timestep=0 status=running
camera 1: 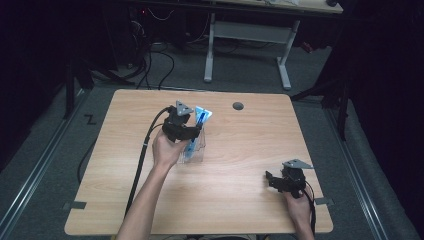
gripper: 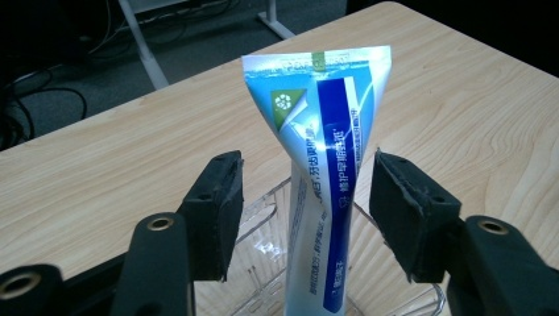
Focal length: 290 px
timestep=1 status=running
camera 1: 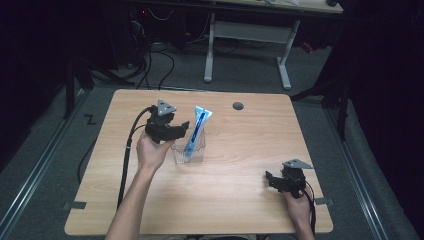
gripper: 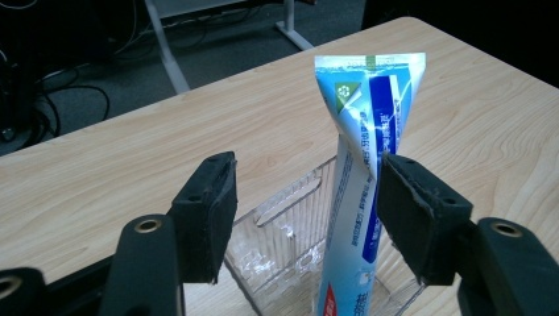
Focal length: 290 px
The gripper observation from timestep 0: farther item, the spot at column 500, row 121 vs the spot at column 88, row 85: spot at column 88, row 85
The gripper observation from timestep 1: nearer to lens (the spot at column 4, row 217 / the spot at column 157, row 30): spot at column 4, row 217
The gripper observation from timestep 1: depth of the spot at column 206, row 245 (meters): 0.07
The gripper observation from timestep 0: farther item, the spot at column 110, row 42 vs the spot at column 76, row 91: spot at column 110, row 42
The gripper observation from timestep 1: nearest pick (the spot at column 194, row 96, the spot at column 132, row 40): spot at column 194, row 96
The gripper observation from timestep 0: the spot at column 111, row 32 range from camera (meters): 1.54
